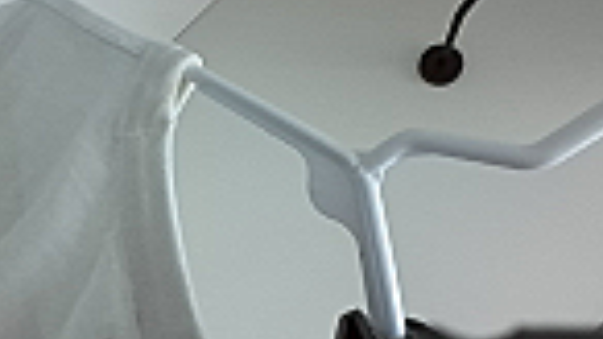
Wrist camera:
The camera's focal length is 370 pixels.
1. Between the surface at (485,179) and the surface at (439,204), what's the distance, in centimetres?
4.7
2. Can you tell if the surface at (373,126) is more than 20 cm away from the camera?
Yep.
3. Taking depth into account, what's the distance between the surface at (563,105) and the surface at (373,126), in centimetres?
17.4
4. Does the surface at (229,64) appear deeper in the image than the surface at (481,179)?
Yep.
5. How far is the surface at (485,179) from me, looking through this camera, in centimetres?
33.6
